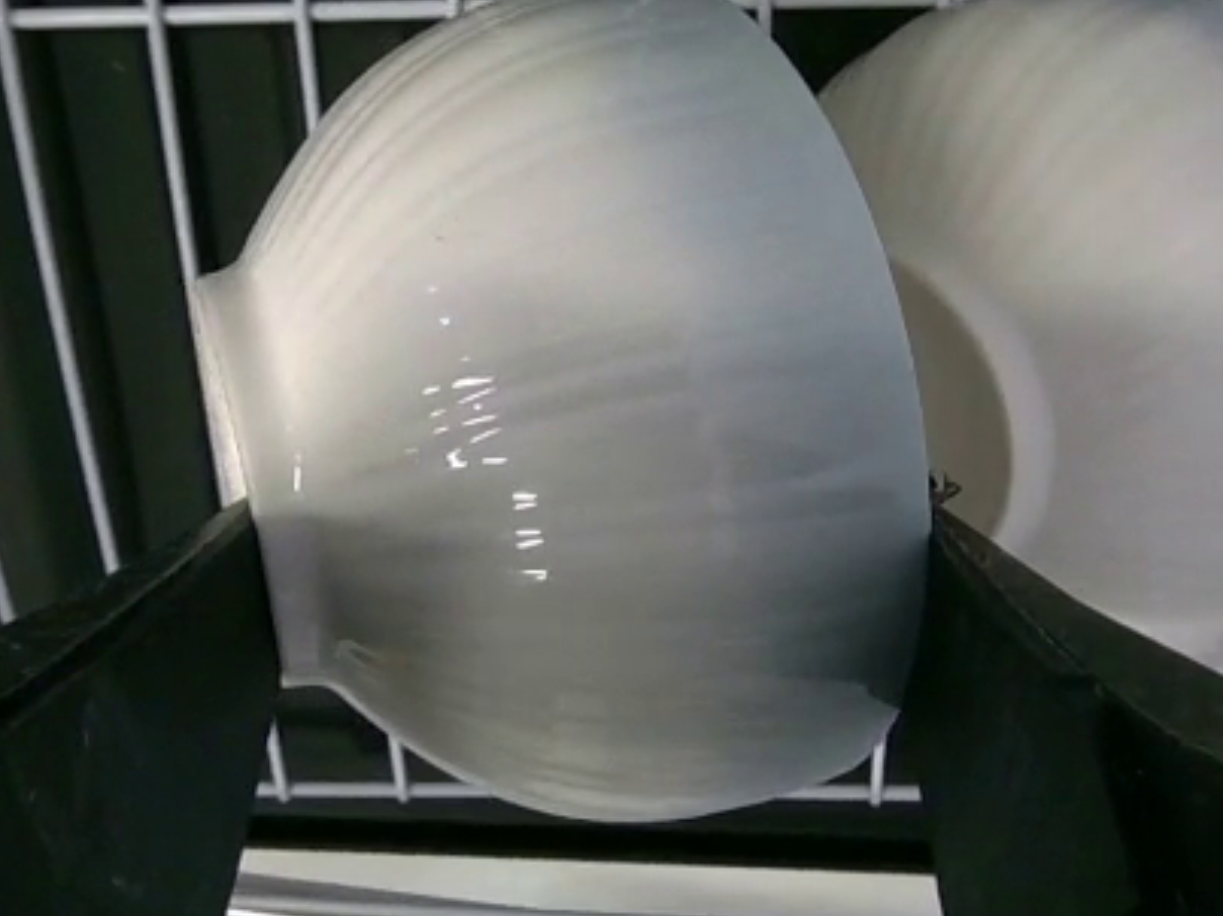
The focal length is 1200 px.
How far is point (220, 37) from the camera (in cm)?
25.8
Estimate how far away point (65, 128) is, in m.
0.27
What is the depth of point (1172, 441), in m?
0.16
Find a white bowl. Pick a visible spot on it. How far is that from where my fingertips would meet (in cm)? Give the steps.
Where the fingertips would meet: pixel (590, 523), depth ≈ 14.9 cm
White bowl: pixel (553, 338), depth ≈ 12.0 cm
Ahead = object depth - fingertip depth = 12.0 - 14.9 = -2.9 cm
Right of the fingertips ≈ -0.3 cm
Down from the fingertips ≈ -2.2 cm
Straight-line distance = √(ahead² + right² + down²) = √((-2.9)² + (-0.3)² + (-2.2)²) = 3.7 cm
